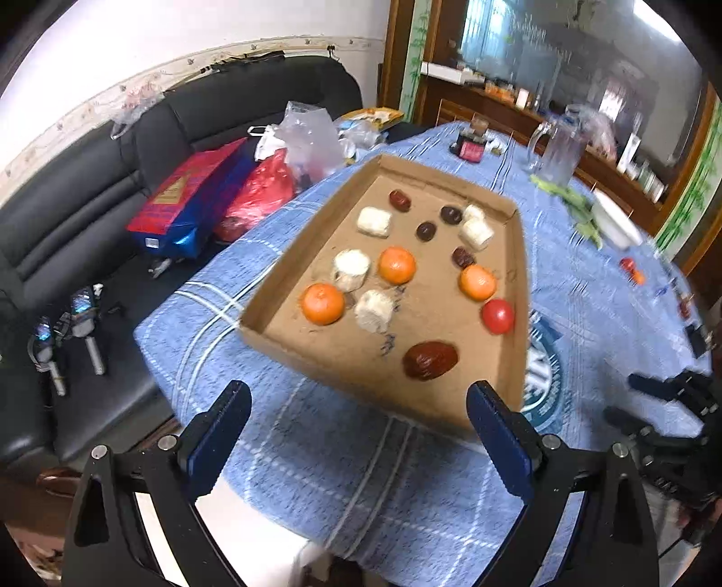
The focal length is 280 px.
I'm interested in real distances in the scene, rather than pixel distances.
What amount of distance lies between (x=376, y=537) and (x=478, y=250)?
28.8cm

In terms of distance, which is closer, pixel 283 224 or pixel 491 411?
pixel 491 411

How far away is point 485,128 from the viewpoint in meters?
0.399

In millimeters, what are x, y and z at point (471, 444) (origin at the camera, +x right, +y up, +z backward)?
(82, -103, -173)

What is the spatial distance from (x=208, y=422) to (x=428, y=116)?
1467 millimetres

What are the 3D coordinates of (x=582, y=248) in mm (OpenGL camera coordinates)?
(363, 91, -339)

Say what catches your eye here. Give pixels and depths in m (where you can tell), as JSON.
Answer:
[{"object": "shallow cardboard tray", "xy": [522, 316], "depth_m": 0.214}, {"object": "large wrinkled red date", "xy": [430, 360], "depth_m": 0.188}, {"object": "red tomato", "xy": [497, 316], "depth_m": 0.219}, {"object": "black sofa", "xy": [90, 190]}]

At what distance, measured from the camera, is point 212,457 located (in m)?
0.067

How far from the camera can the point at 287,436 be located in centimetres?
16.3

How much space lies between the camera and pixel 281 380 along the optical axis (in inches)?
7.28

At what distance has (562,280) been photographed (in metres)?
0.290

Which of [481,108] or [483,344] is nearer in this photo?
[483,344]

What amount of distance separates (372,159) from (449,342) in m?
0.247

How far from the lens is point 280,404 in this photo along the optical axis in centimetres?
17.4

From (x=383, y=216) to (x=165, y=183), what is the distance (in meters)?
0.745

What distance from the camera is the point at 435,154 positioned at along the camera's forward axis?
1.449 feet

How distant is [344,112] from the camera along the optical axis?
1080 millimetres

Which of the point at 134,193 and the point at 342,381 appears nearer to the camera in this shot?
the point at 342,381
